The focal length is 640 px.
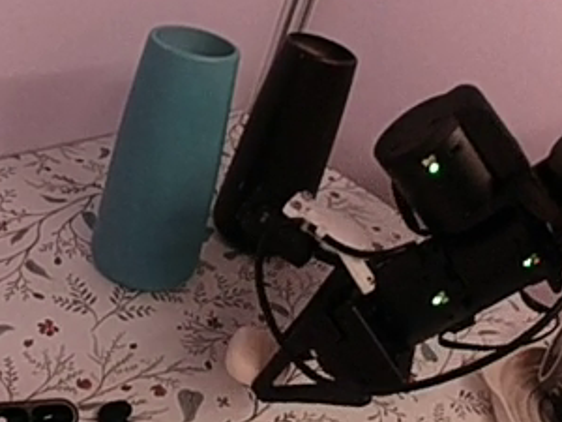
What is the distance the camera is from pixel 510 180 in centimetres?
33.5

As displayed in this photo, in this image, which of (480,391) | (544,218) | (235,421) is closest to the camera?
(544,218)

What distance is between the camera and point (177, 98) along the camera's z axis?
0.454 m

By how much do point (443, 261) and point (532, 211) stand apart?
0.205 ft

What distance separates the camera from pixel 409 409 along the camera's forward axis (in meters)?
0.525

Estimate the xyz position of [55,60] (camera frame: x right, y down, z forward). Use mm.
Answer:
(-236, -155, 626)

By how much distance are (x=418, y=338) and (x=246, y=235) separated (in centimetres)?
28.4

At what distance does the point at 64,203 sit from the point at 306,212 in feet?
1.029

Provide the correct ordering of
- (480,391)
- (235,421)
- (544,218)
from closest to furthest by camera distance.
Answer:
(544,218), (235,421), (480,391)

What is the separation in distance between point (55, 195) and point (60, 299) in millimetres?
148

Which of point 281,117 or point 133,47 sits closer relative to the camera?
point 281,117

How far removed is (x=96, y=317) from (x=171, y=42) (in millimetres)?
227

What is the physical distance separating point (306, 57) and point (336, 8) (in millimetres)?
356

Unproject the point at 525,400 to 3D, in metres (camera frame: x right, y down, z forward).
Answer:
(0.232, 0.181, 0.561)

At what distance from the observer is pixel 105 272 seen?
53.9 centimetres

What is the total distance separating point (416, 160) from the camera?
329 mm

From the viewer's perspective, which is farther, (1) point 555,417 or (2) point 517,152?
(1) point 555,417

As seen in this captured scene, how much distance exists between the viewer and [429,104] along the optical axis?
35.3 centimetres

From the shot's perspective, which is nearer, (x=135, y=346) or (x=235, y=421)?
(x=235, y=421)

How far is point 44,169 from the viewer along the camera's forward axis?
2.130 ft

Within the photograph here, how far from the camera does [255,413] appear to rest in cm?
47.0

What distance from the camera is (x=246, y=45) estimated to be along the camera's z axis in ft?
2.861

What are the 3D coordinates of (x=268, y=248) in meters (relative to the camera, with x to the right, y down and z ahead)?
(-0.008, 0.023, 0.400)
